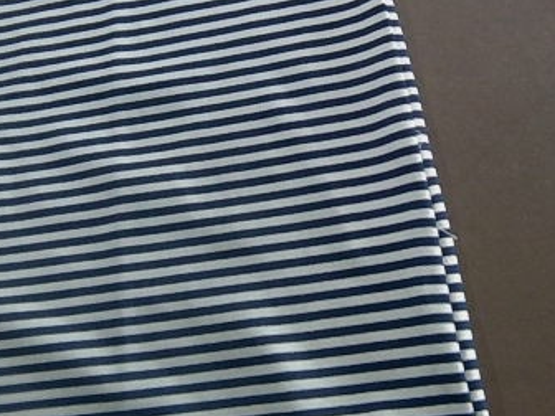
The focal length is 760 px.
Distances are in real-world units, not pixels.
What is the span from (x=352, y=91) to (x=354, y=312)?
0.265ft

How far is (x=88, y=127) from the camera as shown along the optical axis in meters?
0.303

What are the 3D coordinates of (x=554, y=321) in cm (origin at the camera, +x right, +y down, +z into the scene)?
(9.0, 3.7, 24.5)

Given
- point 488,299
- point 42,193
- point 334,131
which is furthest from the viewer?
point 42,193

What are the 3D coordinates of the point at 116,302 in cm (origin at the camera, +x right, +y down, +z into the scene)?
(-5.6, 3.3, 28.2)

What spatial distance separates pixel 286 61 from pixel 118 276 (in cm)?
10.0

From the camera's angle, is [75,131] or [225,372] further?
[75,131]

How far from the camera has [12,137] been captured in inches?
12.22

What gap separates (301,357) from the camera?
0.261 meters

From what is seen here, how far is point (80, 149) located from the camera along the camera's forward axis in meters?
0.301

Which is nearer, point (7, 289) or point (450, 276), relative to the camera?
point (450, 276)

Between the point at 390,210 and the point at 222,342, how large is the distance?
0.240 ft

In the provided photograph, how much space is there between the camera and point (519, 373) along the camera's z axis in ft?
0.802

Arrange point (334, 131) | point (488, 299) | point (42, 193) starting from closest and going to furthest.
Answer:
point (488, 299) → point (334, 131) → point (42, 193)

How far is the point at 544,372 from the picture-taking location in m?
0.242

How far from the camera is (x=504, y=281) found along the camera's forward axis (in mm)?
252

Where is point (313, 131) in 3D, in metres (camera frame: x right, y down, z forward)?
(0.013, -0.028, 0.280)

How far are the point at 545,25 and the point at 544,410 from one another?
13.4cm

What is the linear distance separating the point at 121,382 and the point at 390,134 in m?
0.126

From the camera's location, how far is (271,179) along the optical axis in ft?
0.915

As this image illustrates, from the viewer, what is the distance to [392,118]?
0.270 meters

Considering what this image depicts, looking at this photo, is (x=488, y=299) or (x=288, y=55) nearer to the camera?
(x=488, y=299)

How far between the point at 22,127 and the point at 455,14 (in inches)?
6.84
